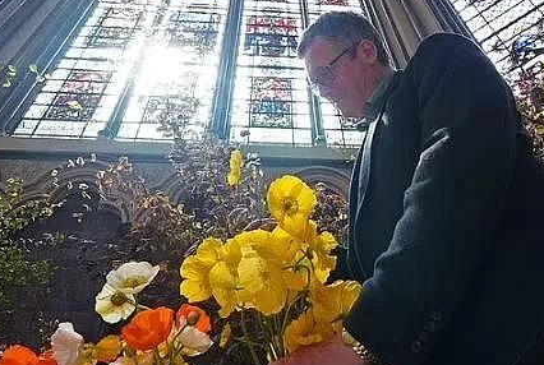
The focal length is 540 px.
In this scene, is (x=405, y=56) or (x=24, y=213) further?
(x=405, y=56)

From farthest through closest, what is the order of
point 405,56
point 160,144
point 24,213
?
point 405,56 > point 160,144 > point 24,213

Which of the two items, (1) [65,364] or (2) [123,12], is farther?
(2) [123,12]

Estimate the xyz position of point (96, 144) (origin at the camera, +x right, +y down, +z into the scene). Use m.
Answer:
(-1.82, -0.40, 5.65)

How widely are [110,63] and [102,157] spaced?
2460 mm

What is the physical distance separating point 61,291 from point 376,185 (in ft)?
11.7

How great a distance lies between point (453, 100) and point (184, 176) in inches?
117

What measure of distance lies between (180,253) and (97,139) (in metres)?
3.03

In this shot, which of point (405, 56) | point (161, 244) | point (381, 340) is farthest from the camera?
point (405, 56)

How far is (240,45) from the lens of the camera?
26.9 ft

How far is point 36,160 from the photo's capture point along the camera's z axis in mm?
5432

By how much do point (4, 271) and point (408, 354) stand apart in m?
3.35

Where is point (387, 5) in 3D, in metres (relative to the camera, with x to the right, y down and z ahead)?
(1.94, -2.96, 8.90)

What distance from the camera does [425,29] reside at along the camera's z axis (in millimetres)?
7697

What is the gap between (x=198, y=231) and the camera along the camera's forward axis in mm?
3171

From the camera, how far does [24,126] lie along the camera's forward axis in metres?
6.34

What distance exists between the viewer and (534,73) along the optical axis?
336 centimetres

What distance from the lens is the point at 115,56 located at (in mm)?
7665

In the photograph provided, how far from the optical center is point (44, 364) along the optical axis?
872mm

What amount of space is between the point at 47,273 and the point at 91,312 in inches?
17.0

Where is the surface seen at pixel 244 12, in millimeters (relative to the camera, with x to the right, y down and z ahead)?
(-469, -2955, 9277)

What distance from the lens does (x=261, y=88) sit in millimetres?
7197

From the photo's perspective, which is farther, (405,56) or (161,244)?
(405,56)
